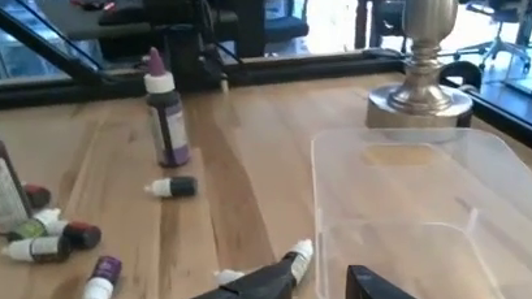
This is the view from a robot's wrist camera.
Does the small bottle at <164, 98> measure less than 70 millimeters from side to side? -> yes
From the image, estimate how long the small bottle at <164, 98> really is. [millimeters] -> 116
